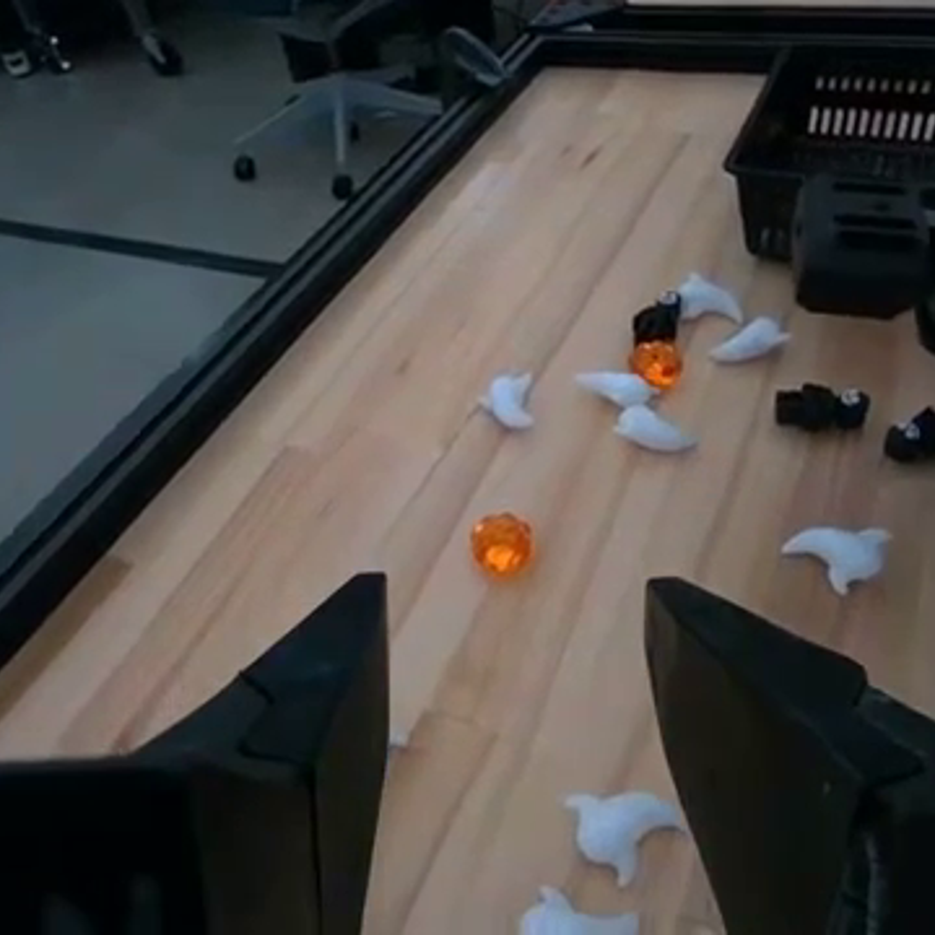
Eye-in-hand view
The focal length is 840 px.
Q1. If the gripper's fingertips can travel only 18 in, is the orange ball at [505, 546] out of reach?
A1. no

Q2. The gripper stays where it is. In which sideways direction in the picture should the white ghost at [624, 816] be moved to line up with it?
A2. left

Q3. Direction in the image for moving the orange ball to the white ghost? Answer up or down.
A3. down

